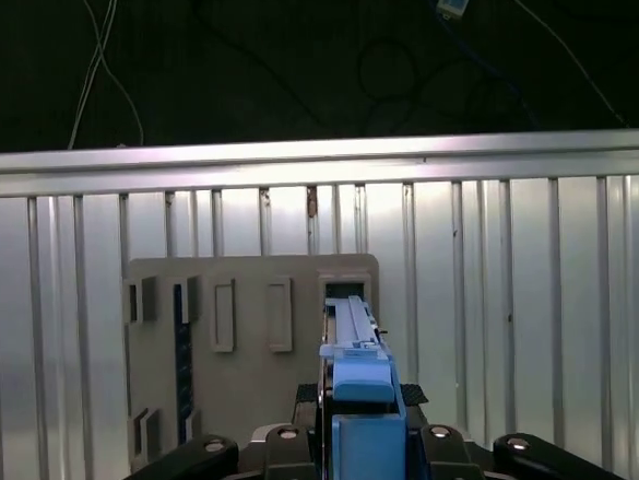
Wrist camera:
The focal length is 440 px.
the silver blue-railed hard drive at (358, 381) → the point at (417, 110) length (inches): 44.8
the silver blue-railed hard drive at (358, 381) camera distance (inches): 5.1
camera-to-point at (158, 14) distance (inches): 47.4
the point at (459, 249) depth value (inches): 14.1
